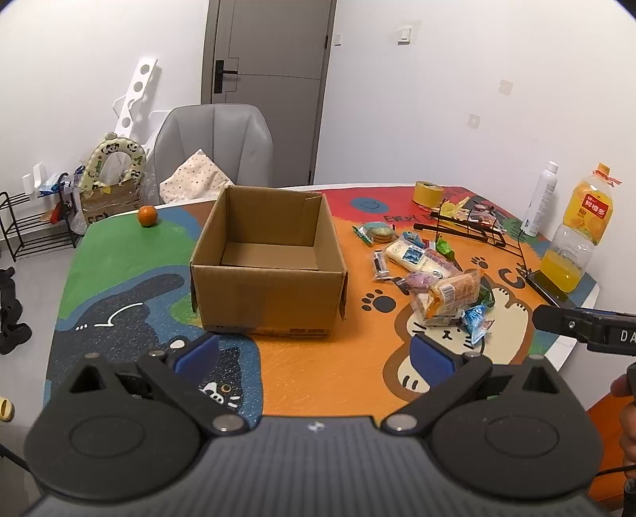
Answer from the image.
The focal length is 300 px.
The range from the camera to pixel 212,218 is 14 in.
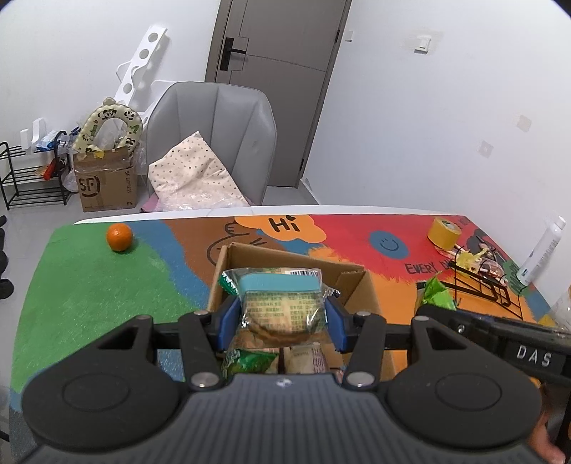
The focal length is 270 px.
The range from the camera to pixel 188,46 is 51 in.
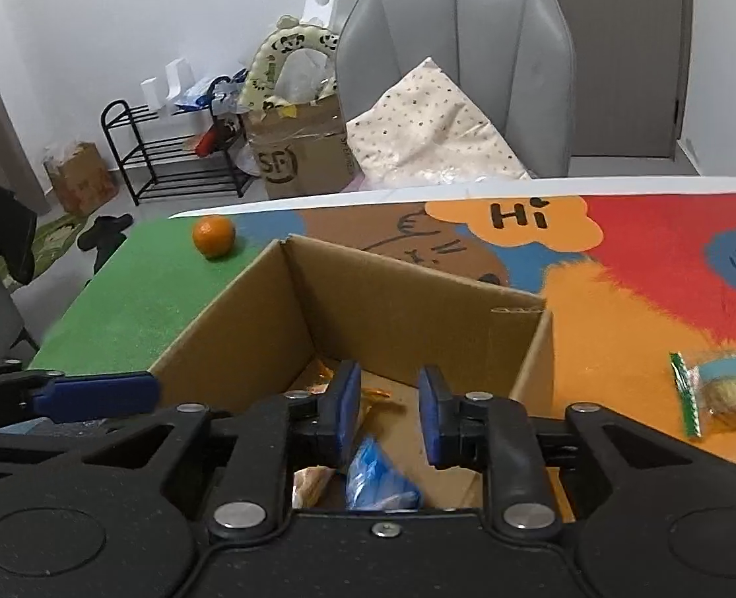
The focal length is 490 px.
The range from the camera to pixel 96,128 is 85 in.
